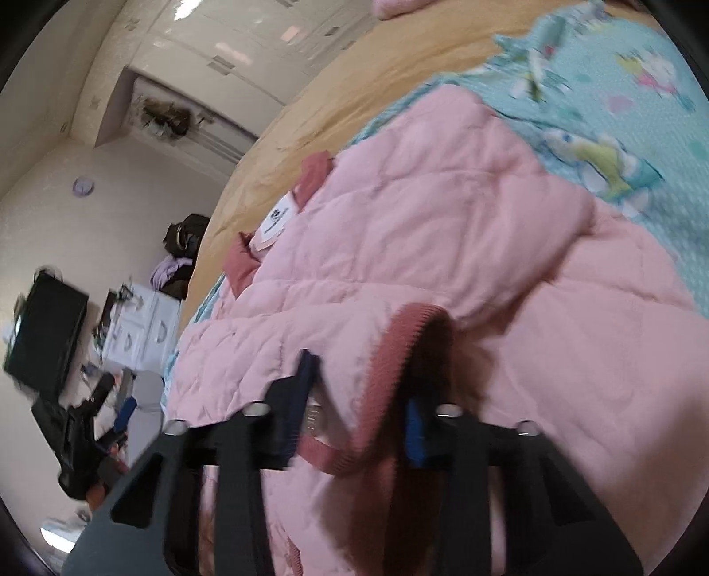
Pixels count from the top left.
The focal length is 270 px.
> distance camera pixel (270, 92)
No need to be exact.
1.82 m
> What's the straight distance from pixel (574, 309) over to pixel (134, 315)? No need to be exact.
1.82 m
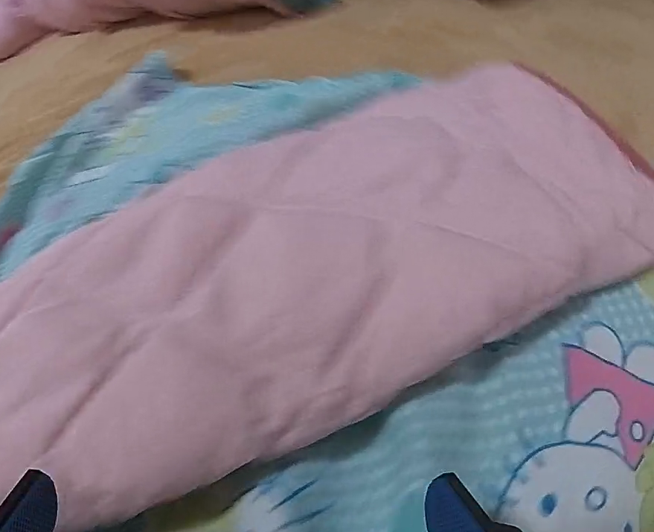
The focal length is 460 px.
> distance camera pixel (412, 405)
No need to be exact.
0.14 m
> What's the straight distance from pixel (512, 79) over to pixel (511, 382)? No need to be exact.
0.15 m
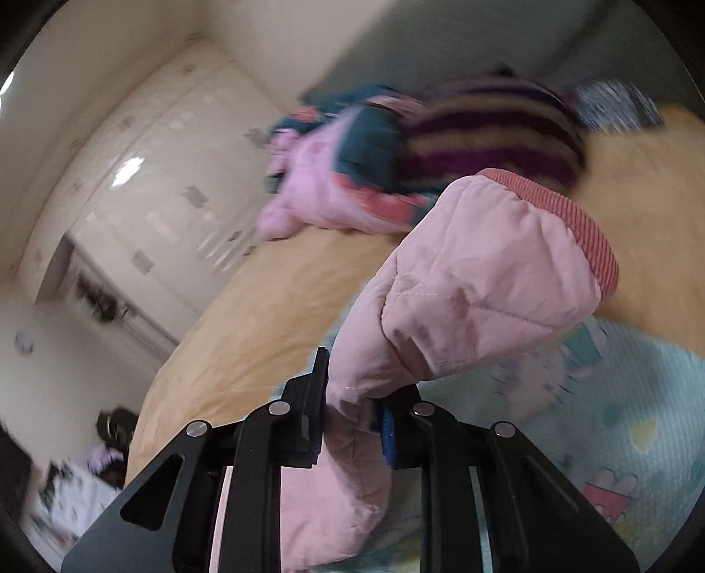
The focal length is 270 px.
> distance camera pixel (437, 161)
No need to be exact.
0.40 m
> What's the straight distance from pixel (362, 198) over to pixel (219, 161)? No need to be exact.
2.29 m
